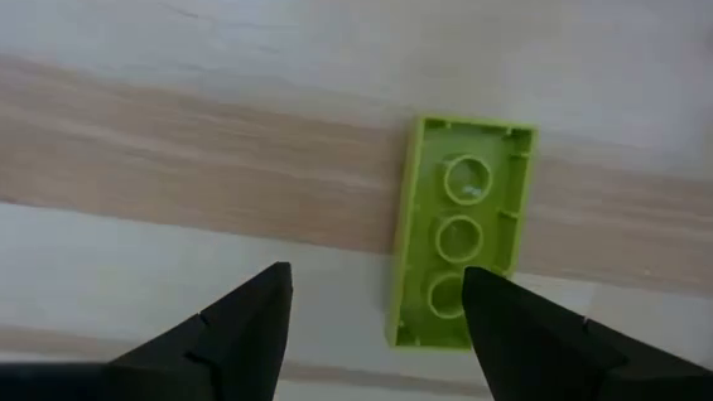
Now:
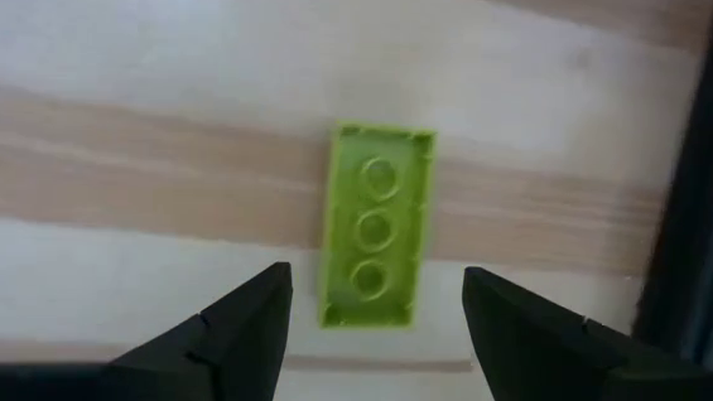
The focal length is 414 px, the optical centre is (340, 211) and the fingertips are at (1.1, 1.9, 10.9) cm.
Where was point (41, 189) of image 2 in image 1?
[112, 183]
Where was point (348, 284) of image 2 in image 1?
[426, 298]
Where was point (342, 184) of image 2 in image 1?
[423, 185]
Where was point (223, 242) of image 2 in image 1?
[293, 244]
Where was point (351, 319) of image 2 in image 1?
[427, 339]
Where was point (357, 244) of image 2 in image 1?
[438, 252]
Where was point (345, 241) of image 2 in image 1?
[424, 248]
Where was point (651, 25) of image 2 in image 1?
out of view
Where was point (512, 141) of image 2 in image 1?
[624, 138]
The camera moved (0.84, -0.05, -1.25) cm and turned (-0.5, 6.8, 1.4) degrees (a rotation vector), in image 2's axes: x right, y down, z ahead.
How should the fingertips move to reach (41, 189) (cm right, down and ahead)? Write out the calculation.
Match in image 1: (112, 183)
Lens distortion: small
Without the rotation = (112, 183) rotated by (0.5, -6.8, -1.4) degrees = (42, 184)
Shift in y = 184 - 189 = -5 px, too small to triangulate
Depth: about 11.6 cm
Right of the camera = (x - centre x) * depth / focal length = (41 - 340) * 11.6 / 414 = -8.4 cm
Down from the camera = (y - centre y) * depth / focal length = (189 - 211) * 11.6 / 414 = -0.6 cm
Offset = (right, down, depth) - fingertips = (-8.4, -0.6, 11.6) - (1.1, 1.9, 10.9) = (-9.5, -2.5, 0.7) cm
Between the fingers? no
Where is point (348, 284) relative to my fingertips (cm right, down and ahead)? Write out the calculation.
Match in image 1: (426, 298)
Lens distortion: small
Without the rotation = (426, 298) rotated by (0.5, -6.8, -1.4) degrees = (378, 291)
Shift in x = 378 - 348 = 30 px
Pixels from centre = 378 - 340 = 38 px
Depth = (focal length * move right - pixels from centre * move ahead) / shift = (414 * 0.84 - 38 * (-1.25)) / 30 = (347.76 - (-47.5)) / 30 = 395.26 / 30 = 13.2 cm
Right of the camera = (x - centre x) * depth / focal length = (348 - 340) * 13.2 / 414 = 0.3 cm
Down from the camera = (y - centre y) * depth / focal length = (284 - 211) * 13.2 / 414 = 2.3 cm
Offset = (right, down, depth) - fingertips = (0.3, 2.3, 13.2) - (1.1, 1.9, 10.9) = (-0.8, 0.4, 2.3) cm
Between the fingers? no
